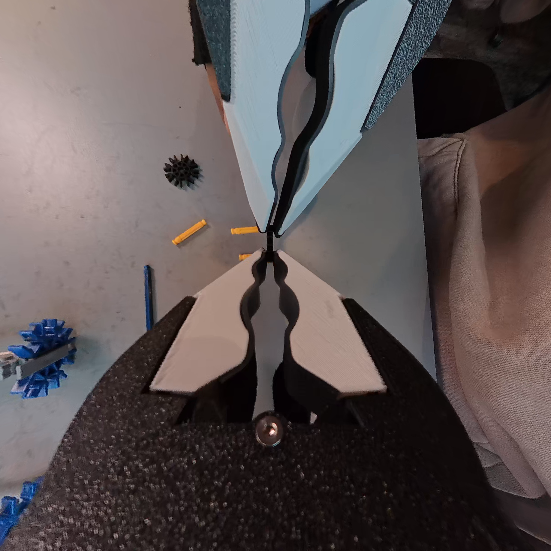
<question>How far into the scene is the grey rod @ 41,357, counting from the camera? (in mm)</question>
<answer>Around 116 mm.</answer>
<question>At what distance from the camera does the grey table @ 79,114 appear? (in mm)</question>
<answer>Around 165 mm.</answer>
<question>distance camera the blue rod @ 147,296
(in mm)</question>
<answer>Around 150 mm.</answer>
